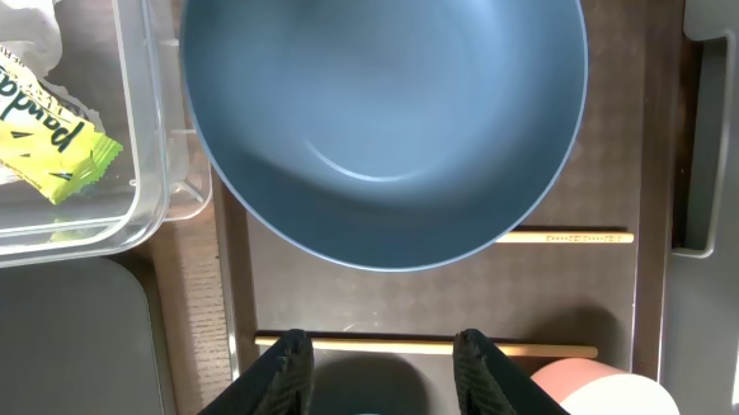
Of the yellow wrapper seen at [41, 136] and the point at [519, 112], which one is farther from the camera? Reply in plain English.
Ranking the point at [519, 112] and the yellow wrapper seen at [41, 136] by depth, the farther comes out as the point at [519, 112].
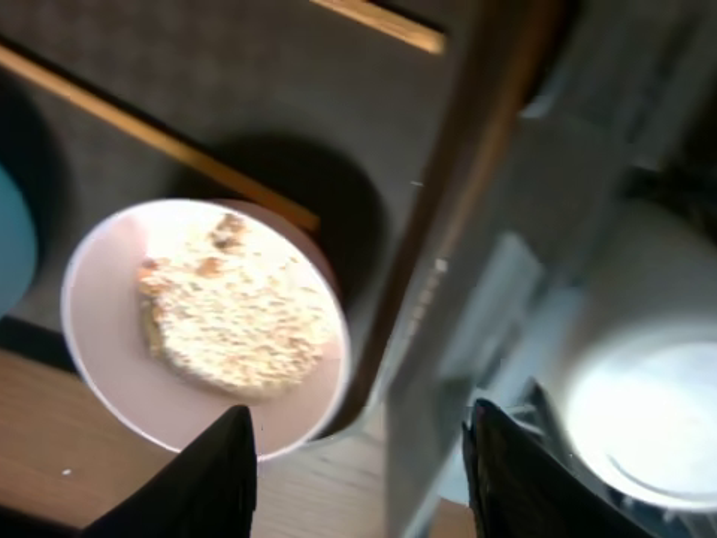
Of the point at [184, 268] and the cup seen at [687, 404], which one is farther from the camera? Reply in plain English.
Ranking the cup seen at [687, 404] and the point at [184, 268] by depth, the farther comes out as the point at [184, 268].
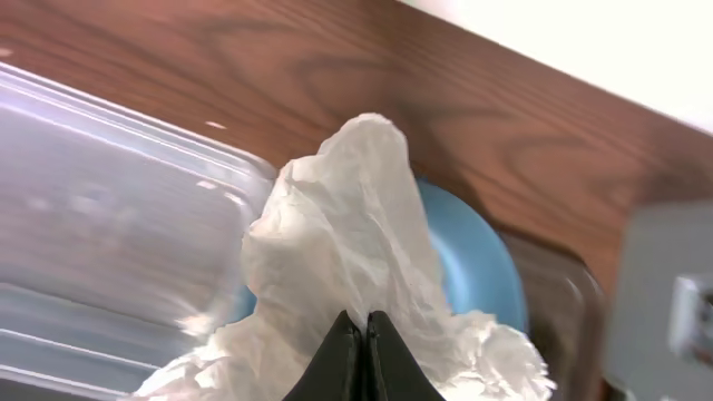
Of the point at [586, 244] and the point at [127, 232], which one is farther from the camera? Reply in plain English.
Ranking the point at [127, 232] and the point at [586, 244] by depth, the farther comes out as the point at [586, 244].
